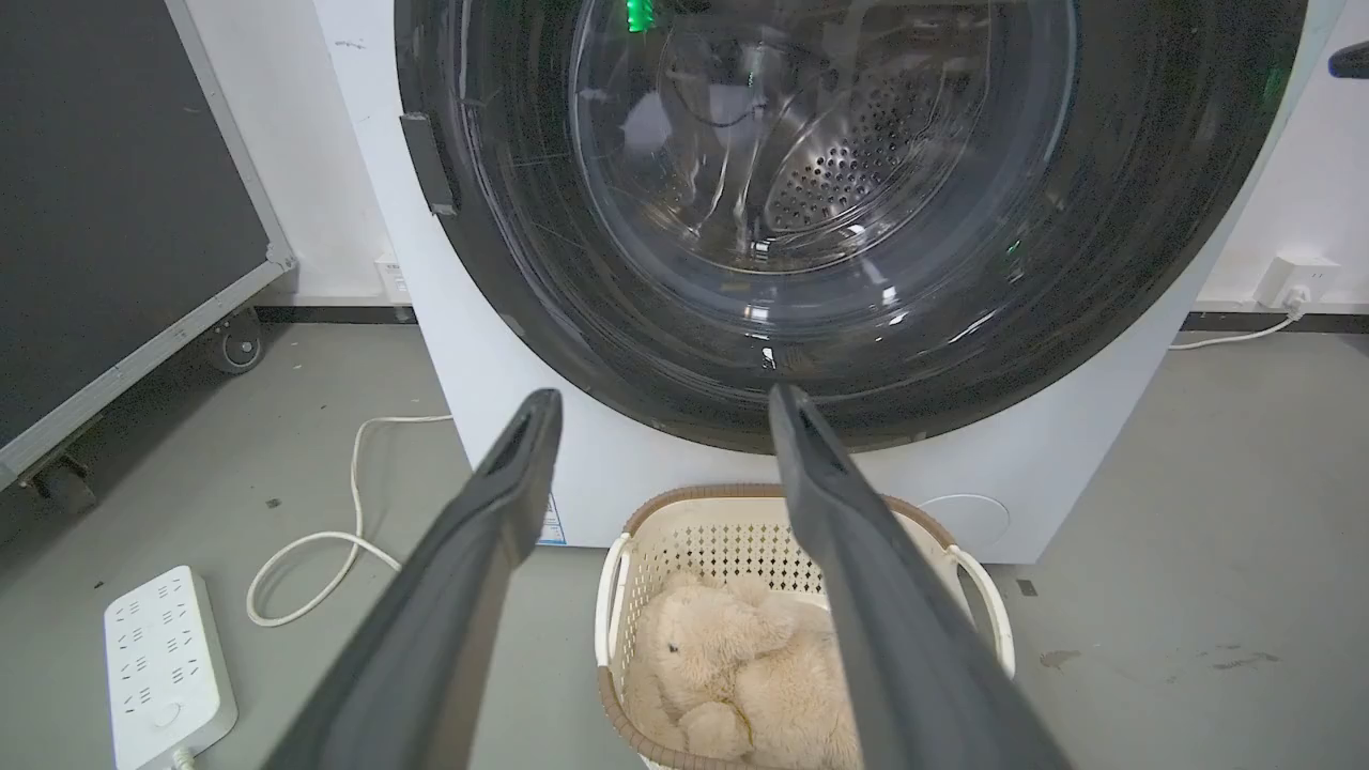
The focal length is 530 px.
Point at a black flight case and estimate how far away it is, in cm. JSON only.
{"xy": [107, 159], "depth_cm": 69.7}
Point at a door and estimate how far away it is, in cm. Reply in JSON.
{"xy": [1122, 268], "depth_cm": 31.2}
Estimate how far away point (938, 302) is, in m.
0.372
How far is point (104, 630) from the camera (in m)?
0.579
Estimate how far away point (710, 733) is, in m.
0.397
